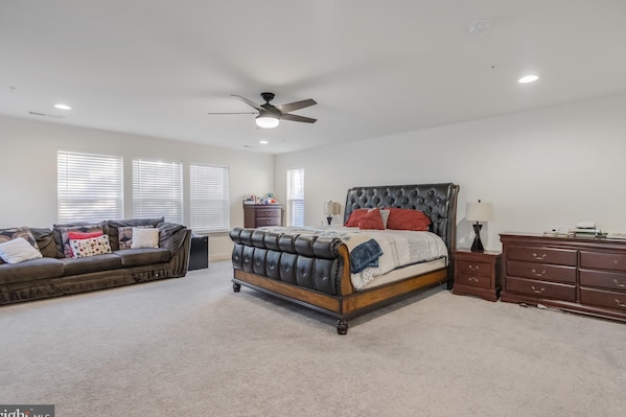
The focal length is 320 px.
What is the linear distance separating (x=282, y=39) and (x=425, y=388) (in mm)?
2764

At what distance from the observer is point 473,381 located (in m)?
2.27

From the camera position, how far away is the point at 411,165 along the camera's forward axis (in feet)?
18.6

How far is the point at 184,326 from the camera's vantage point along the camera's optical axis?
11.0 ft

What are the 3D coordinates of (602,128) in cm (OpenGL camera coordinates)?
(348, 97, -384)

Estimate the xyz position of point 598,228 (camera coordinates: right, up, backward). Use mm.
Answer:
(3478, -241, -3897)

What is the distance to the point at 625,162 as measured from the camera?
371 cm

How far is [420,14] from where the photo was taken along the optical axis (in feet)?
7.09

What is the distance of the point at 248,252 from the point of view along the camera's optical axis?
175 inches

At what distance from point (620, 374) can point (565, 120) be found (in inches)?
121

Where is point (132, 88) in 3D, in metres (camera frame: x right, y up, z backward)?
(-2.02, 1.35, -3.62)

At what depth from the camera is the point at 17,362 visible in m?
2.62

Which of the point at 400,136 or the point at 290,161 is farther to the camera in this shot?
the point at 290,161

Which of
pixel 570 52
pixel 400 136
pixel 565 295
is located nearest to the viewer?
pixel 570 52

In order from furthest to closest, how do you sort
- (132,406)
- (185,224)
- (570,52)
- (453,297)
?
(185,224)
(453,297)
(570,52)
(132,406)

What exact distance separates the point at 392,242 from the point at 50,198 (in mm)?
5461

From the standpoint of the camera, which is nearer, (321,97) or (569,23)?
(569,23)

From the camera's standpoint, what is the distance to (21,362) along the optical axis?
2619mm

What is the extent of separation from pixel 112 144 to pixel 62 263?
7.82 feet

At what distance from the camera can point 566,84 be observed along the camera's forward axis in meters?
3.39

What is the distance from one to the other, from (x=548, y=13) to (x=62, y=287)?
6.00m

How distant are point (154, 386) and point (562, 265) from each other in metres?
4.31

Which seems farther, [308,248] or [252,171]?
[252,171]
